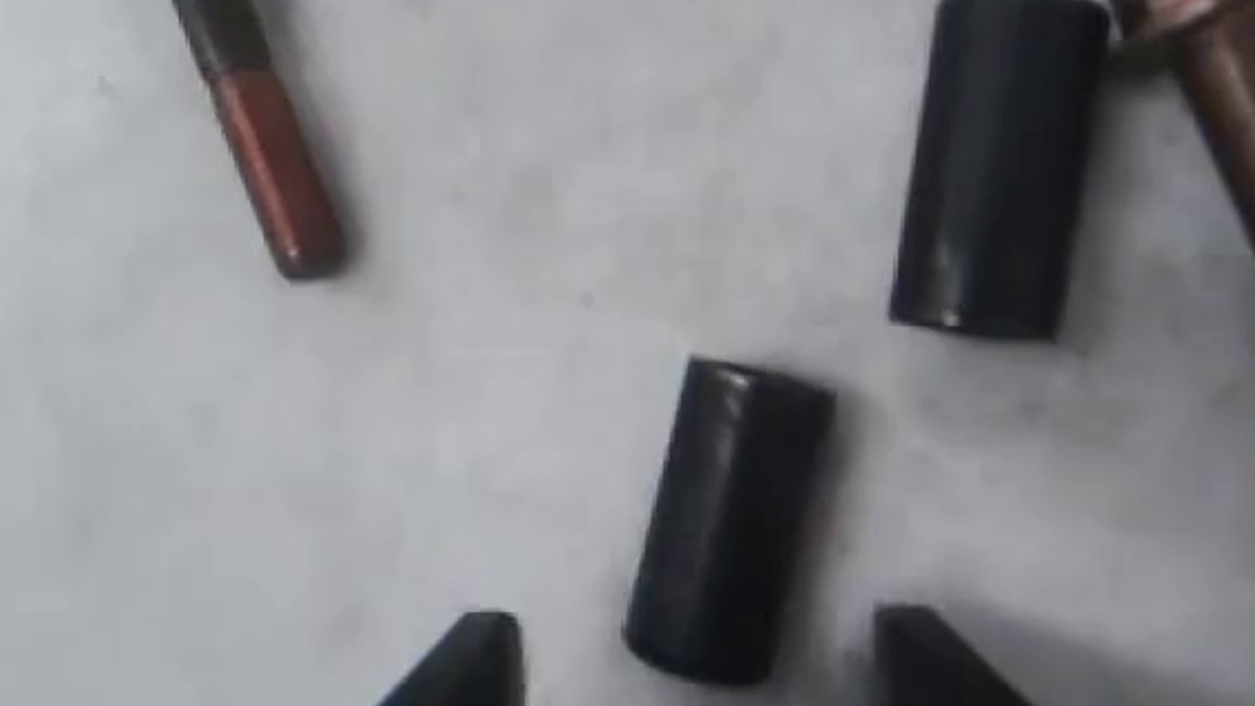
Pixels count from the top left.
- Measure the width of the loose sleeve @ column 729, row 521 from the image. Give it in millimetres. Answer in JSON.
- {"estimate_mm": 17}
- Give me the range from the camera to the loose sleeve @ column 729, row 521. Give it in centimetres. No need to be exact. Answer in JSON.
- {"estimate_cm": 12}
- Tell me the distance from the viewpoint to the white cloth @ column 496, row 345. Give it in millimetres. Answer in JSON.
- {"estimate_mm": 143}
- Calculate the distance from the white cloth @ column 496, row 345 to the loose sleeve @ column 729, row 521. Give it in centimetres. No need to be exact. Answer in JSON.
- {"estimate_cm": 4}
